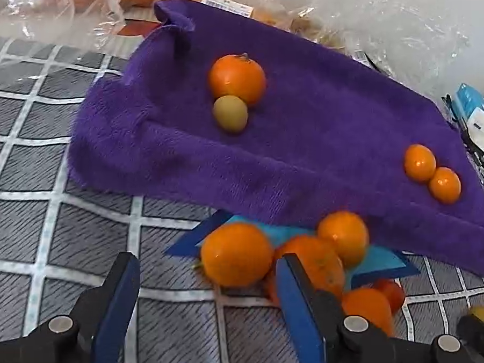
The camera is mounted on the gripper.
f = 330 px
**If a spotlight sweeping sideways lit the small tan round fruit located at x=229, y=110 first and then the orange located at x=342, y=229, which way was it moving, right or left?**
Right

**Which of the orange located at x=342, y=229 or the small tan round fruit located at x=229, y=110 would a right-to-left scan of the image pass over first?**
The orange

